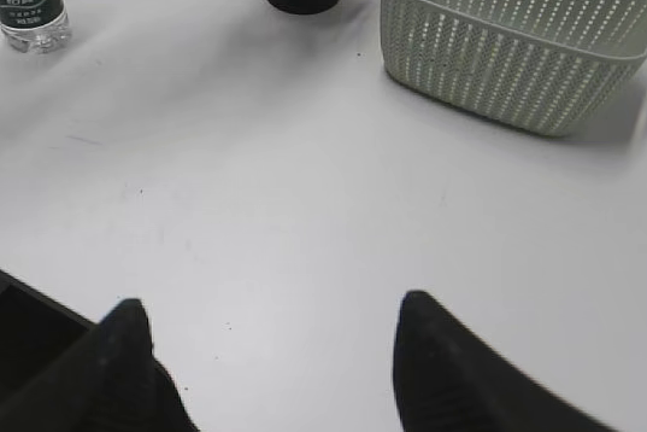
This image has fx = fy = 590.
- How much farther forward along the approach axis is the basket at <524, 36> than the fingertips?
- 321 mm
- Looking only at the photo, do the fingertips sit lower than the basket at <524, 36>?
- Yes
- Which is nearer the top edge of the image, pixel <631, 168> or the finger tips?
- Pixel <631, 168>
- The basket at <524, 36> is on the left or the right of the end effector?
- Right
